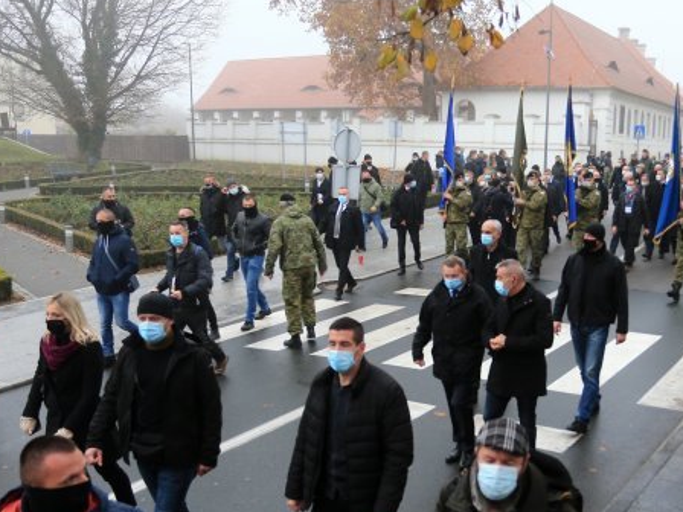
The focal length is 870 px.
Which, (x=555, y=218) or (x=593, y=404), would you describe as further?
(x=555, y=218)

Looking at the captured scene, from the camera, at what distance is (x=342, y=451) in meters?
4.49

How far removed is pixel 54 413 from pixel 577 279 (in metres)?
4.94

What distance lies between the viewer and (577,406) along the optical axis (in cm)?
905

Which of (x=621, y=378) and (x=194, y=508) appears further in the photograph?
(x=621, y=378)

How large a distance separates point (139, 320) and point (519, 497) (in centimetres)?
294

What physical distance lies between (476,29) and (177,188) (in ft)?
68.4

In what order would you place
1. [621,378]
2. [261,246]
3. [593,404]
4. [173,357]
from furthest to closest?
[261,246], [621,378], [593,404], [173,357]

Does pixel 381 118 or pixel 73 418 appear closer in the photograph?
pixel 73 418

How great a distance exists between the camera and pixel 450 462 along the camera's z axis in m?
7.52

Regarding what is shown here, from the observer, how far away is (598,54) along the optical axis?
65277mm

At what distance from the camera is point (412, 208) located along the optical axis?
17885mm

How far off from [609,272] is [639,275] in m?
9.85

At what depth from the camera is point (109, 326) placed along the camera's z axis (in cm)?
1161

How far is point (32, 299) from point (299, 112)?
60848mm

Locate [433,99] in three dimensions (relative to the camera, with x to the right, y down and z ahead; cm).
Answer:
(584, -979, 5524)

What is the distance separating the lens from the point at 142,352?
5377mm

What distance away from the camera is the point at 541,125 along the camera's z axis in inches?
2190

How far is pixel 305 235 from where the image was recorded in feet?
39.3

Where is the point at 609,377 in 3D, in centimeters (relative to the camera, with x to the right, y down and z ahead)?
(318, 144, 1006)

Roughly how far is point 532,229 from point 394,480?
13.1 m

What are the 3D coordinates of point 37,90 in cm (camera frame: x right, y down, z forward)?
(-1636, -891, 5056)

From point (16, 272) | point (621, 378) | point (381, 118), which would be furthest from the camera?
point (381, 118)
